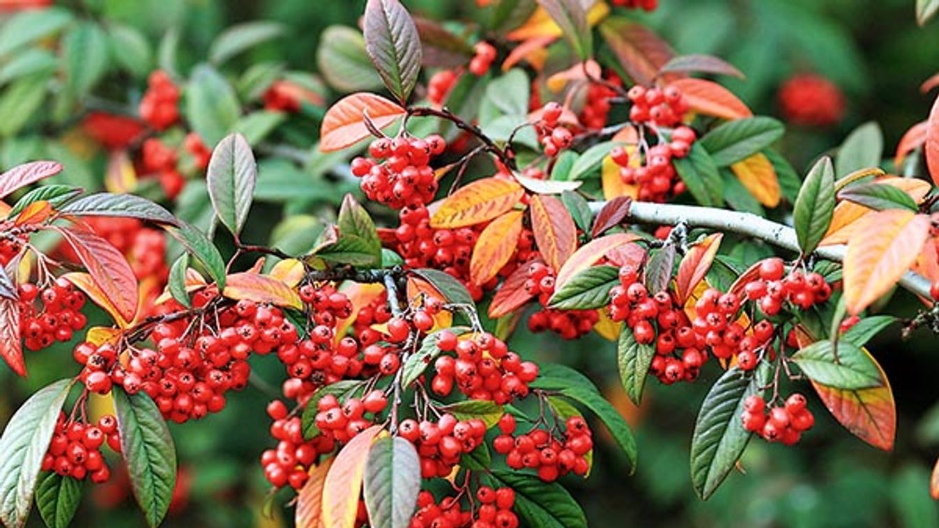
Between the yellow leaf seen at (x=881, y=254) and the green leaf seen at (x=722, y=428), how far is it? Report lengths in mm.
101
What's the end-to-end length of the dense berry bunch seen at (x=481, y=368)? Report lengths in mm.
37
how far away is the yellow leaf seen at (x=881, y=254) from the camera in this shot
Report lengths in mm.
589
